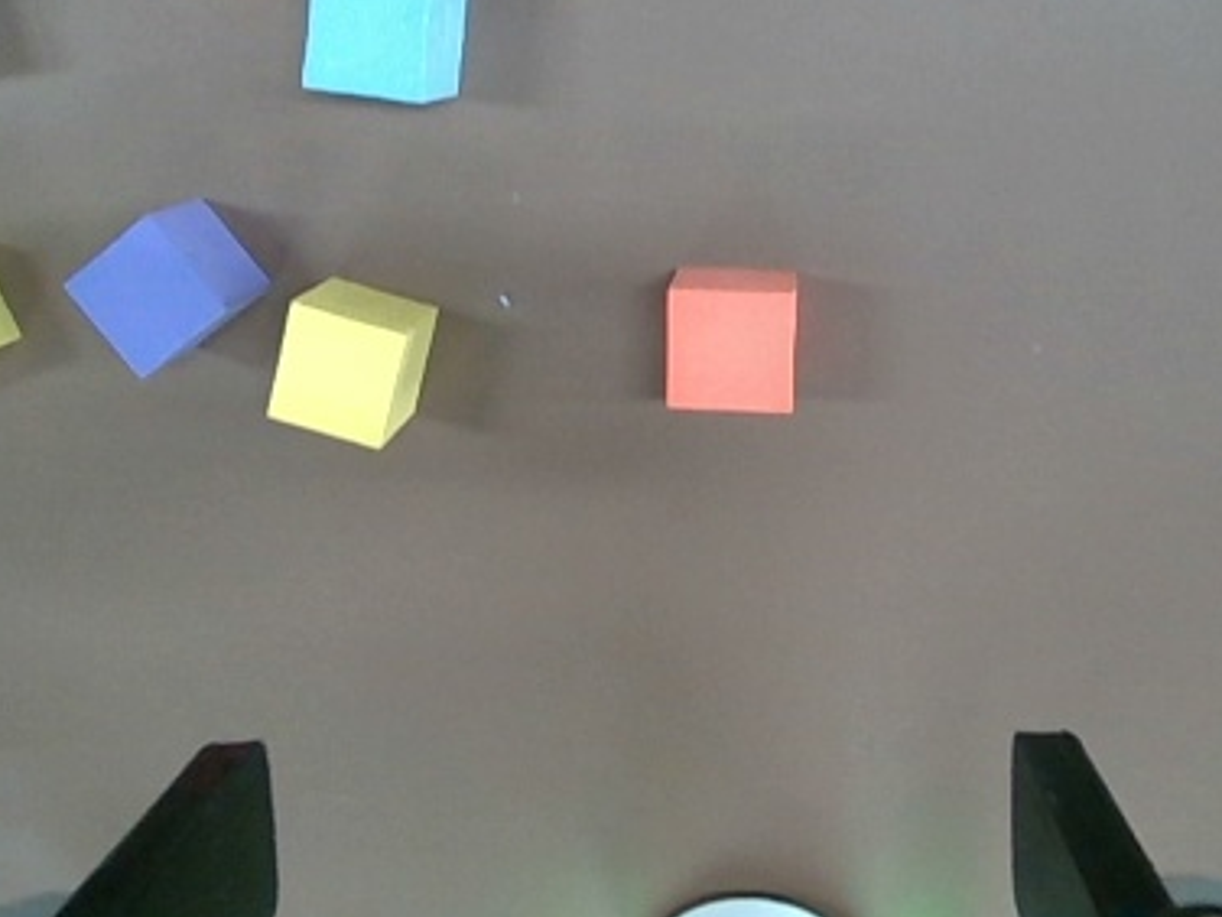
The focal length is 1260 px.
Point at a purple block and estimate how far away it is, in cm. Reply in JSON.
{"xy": [167, 287], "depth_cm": 61.9}
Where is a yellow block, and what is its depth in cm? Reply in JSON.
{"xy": [352, 352], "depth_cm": 61.9}
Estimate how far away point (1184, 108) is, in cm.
62.8
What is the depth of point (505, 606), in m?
0.710
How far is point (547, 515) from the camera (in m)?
0.696
